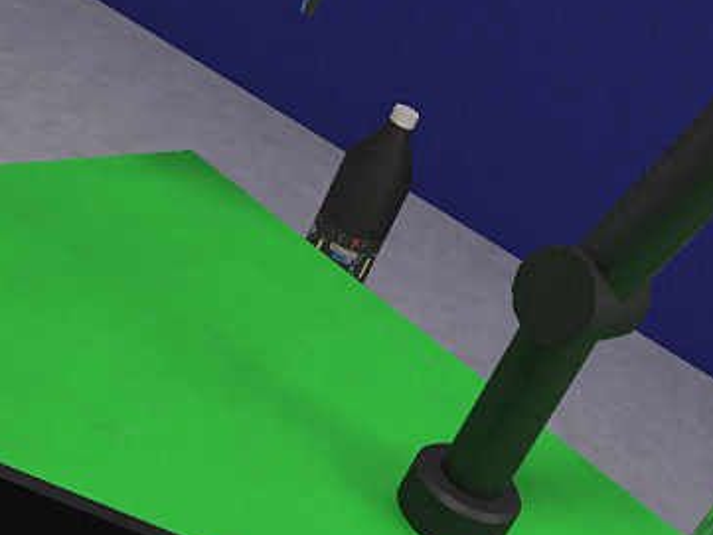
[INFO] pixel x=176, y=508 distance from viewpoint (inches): 26
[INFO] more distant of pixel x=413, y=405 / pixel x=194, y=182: pixel x=194, y=182
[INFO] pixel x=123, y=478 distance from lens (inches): 26
